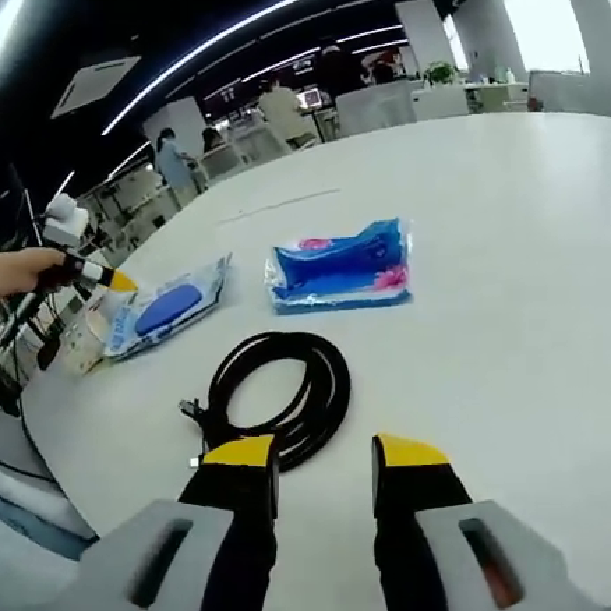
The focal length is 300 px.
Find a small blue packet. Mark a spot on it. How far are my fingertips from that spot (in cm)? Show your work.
Where the fingertips would meet: pixel (343, 424), depth ≈ 12.8 cm
Small blue packet: pixel (361, 271), depth ≈ 26.7 cm
Ahead = object depth - fingertip depth = 26.7 - 12.8 = 13.9 cm
Right of the fingertips ≈ 2.8 cm
Down from the fingertips ≈ -8.6 cm
Total distance = √(ahead² + right² + down²) = √(13.9² + 2.8² + (-8.6)²) = 16.6 cm
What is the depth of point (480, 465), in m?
0.115
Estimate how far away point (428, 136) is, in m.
0.630
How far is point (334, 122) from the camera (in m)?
2.978
